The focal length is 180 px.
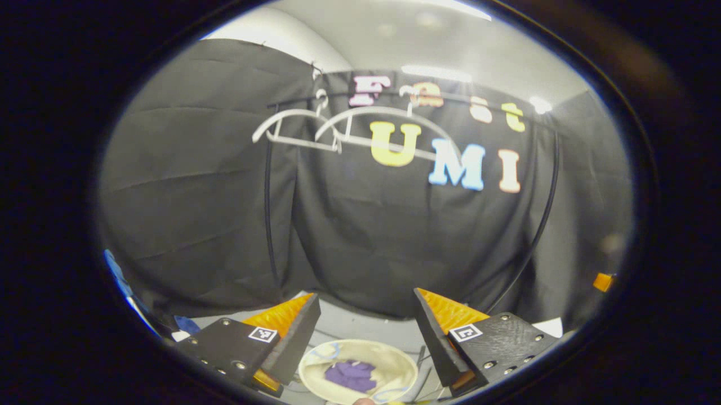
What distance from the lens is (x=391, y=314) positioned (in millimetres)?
1007

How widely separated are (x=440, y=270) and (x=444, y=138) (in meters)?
0.948

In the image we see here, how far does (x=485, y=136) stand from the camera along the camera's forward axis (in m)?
0.904

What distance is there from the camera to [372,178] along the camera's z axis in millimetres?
1090

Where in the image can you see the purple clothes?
(352, 375)

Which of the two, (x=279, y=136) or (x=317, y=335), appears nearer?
(x=317, y=335)

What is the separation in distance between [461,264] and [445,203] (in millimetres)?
462

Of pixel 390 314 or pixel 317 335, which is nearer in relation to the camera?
pixel 317 335

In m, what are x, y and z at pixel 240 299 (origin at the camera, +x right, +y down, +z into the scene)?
(-0.776, 0.688, 0.792)

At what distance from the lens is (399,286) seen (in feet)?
3.388

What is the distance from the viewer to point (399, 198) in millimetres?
1052

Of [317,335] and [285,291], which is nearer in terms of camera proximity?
[317,335]

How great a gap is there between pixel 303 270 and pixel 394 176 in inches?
37.96

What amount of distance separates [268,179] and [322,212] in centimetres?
59.0

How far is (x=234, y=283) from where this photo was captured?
77.7cm

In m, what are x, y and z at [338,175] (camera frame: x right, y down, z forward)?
(-0.144, -0.215, 1.120)

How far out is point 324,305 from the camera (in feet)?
3.367

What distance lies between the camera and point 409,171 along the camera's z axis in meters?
1.045

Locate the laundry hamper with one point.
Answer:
(394,368)
